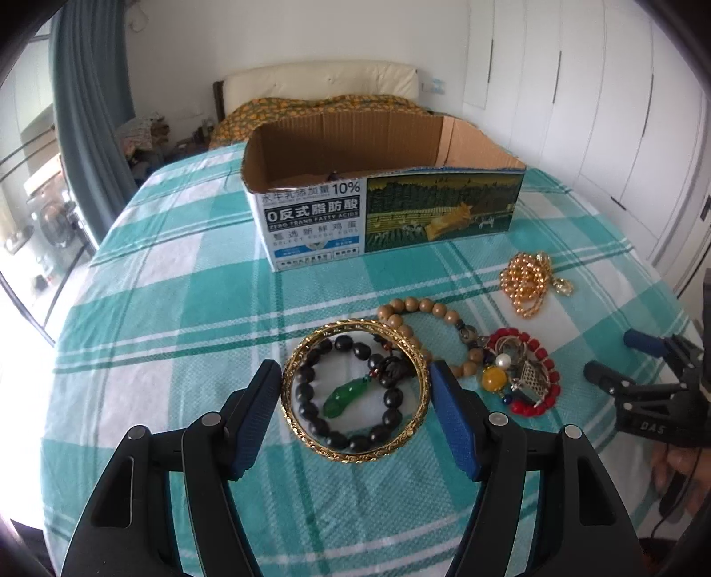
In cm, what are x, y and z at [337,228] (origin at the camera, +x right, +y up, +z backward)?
(-1.3, 5.5, -22.9)

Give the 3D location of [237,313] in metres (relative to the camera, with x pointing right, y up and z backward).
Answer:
(-0.095, -0.016, -0.212)

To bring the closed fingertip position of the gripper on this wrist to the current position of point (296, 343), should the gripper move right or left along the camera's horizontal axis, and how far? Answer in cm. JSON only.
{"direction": "left", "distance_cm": 4.1}

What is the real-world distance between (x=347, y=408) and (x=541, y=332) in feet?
0.57

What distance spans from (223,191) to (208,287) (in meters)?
0.21

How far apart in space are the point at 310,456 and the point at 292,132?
0.37 meters

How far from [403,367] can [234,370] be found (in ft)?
0.38

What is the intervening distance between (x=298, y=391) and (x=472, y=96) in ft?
10.18

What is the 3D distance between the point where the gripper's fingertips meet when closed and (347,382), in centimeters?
4.8

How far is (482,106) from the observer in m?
2.02

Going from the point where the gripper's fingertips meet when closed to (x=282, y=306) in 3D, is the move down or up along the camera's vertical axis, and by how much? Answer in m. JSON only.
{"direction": "up", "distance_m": 0.024}

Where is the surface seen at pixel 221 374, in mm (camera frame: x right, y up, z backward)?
(-93, -57, -173)

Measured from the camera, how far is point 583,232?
0.31m

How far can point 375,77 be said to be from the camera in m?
1.79

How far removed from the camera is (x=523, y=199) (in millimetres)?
359

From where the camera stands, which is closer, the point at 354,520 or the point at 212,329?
the point at 354,520

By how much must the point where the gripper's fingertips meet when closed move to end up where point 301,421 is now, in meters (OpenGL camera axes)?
(-0.032, -0.043, -0.023)

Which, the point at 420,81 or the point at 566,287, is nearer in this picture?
the point at 566,287

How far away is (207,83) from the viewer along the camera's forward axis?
5.014ft

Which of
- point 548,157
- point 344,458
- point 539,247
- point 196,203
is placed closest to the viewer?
point 344,458

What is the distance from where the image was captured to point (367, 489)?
0.410ft

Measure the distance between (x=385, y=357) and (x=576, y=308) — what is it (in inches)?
8.20

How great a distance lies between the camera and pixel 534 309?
20.5cm

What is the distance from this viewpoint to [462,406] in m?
0.08

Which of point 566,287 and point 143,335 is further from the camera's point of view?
point 566,287

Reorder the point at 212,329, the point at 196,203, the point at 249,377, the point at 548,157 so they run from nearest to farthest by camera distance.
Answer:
the point at 249,377
the point at 212,329
the point at 196,203
the point at 548,157

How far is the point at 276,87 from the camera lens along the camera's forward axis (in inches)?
64.72
